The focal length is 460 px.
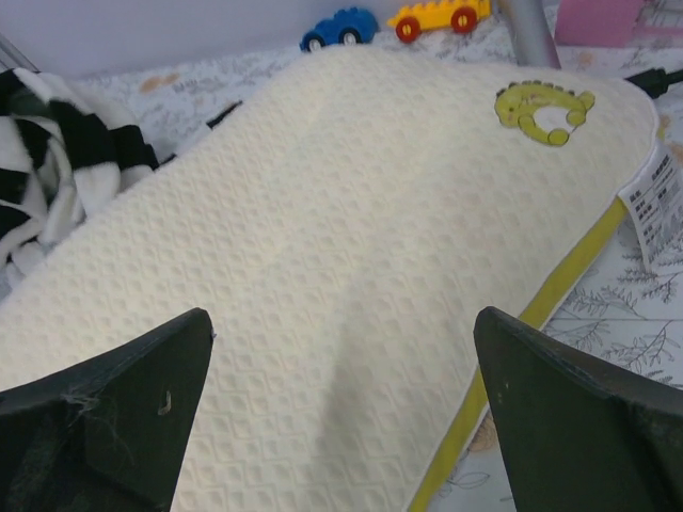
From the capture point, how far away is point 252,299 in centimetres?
30.0

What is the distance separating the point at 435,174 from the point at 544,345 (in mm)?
214

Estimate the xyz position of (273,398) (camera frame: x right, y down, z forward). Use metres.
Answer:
(-0.039, 0.082, 0.264)

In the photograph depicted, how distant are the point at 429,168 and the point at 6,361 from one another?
310 mm

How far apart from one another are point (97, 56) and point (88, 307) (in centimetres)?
60.9

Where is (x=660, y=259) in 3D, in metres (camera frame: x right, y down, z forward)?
(0.224, 0.003, 0.319)

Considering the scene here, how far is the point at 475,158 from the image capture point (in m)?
0.297

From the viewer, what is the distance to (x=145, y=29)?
688mm

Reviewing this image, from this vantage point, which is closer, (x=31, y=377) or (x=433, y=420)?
(x=433, y=420)

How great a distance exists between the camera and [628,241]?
1.094ft

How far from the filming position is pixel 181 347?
0.402ft

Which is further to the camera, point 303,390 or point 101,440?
point 303,390

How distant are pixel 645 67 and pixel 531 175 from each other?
235 mm

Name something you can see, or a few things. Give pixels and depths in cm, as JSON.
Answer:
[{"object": "pillowcase", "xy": [48, 180], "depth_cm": 45.6}, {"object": "white label", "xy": [658, 203], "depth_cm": 30.3}, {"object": "pillow", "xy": [335, 278], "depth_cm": 29.3}]

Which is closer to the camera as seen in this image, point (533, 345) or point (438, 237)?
point (533, 345)

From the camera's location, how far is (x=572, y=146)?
0.936 ft

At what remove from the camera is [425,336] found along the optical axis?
0.856ft

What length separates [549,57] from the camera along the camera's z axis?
41.9 centimetres
